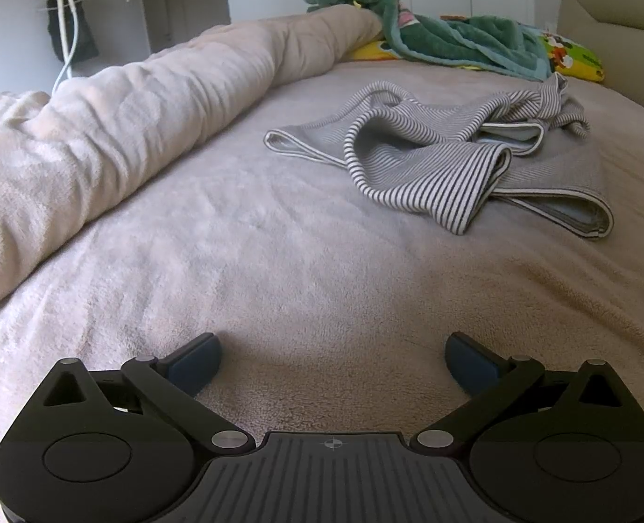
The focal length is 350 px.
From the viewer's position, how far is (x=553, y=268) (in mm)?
220

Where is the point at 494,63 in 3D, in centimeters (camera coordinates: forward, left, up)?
(74.4, -45.9, 53.2)

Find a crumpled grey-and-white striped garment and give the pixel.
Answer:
(443, 164)

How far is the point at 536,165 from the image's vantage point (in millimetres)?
332

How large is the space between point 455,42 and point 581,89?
38.2 centimetres

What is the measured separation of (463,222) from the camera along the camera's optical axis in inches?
10.03

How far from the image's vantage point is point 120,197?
1.197 ft

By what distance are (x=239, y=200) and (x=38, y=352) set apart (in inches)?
9.42

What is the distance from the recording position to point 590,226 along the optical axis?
25.0 centimetres

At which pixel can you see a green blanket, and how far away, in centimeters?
[448,38], 80.4 centimeters

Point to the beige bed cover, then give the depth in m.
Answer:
(284, 262), 0.256 m

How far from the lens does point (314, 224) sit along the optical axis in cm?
29.8

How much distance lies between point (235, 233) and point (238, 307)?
0.298 ft

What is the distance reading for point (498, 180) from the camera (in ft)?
0.978

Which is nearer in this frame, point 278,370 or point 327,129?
point 278,370

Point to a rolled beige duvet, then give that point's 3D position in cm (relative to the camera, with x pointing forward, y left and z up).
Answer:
(121, 108), at (36.4, 25.9, 19.5)

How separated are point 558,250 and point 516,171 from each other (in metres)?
0.124

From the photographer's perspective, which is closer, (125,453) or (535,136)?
(125,453)

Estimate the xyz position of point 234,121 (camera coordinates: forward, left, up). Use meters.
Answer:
(0.592, 0.162, 0.257)

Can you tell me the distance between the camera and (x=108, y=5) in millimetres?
2134

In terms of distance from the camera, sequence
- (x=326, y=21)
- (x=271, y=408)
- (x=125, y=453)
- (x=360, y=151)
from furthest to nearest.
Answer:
(x=326, y=21) > (x=360, y=151) > (x=271, y=408) > (x=125, y=453)
